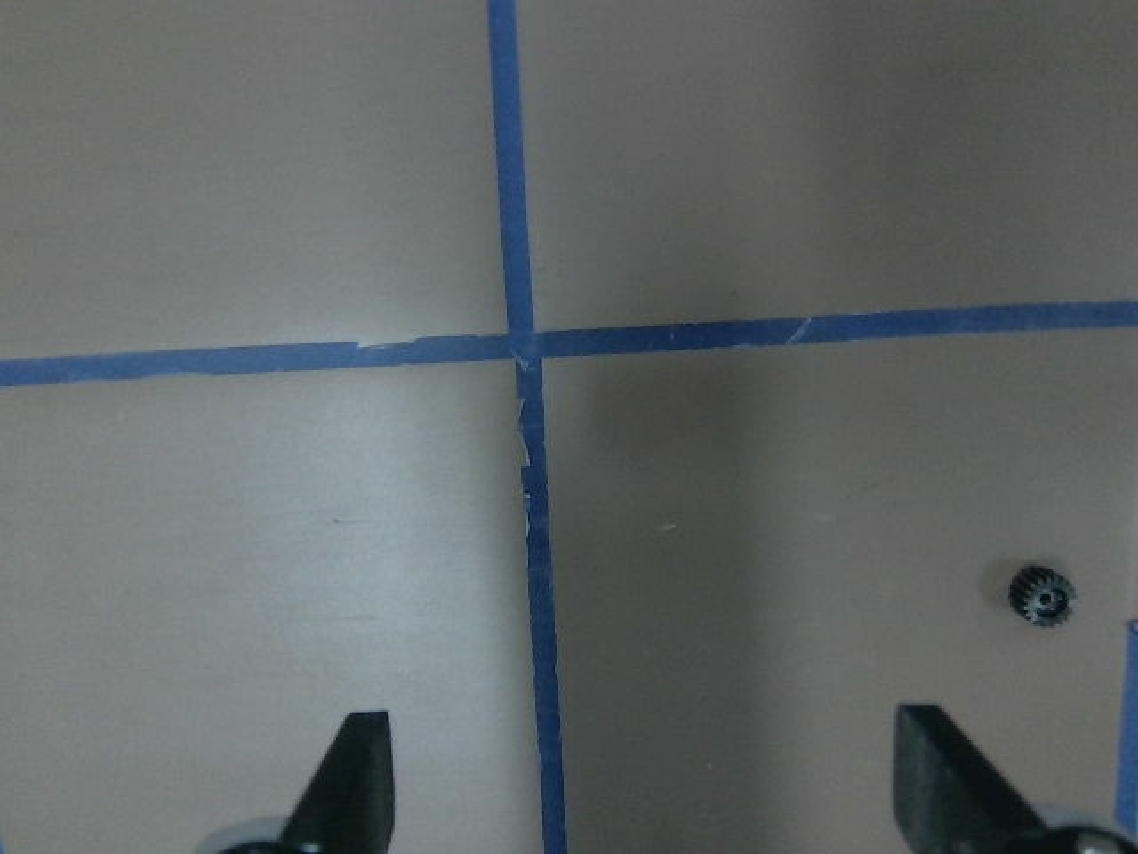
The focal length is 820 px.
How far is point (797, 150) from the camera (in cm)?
29.3
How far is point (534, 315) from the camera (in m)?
0.304
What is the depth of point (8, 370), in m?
0.308
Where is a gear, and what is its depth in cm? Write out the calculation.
Pixel: (1041, 595)
Edges: (1015, 576), (1068, 616)
Apparent size = sqrt((1068 - 1015)^2 + (616 - 576)^2) = 66 px
True size: about 2.6 cm
Distance = focal length * true size / apparent size = 820 * 2.6 / 66 = 32.3 cm
